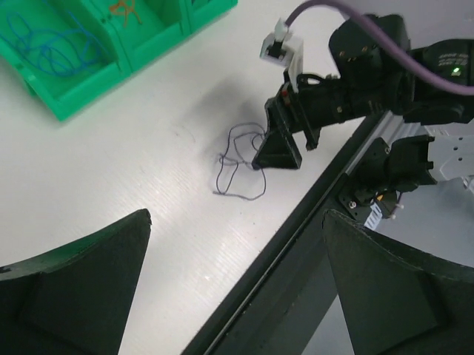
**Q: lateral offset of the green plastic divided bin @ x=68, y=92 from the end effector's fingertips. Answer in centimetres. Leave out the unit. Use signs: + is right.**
-21.1

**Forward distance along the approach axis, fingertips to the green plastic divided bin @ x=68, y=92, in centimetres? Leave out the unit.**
23.1

